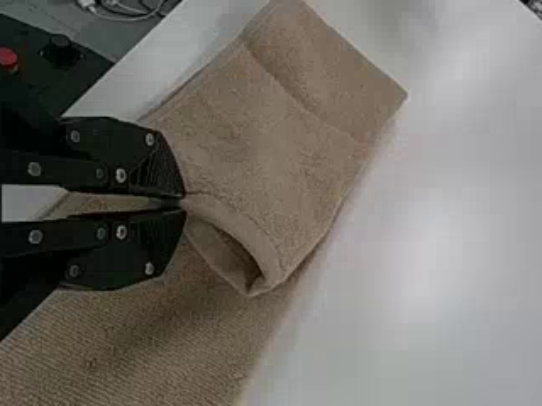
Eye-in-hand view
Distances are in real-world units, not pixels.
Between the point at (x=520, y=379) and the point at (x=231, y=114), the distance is 37.1 centimetres.
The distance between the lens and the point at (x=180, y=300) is 24.8 centimetres.
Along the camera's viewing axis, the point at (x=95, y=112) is 28.2 centimetres out.
